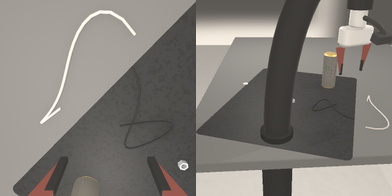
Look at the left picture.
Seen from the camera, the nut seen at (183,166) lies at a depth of 0.278 m.
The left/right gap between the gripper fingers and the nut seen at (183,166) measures 0.154 m to the right.
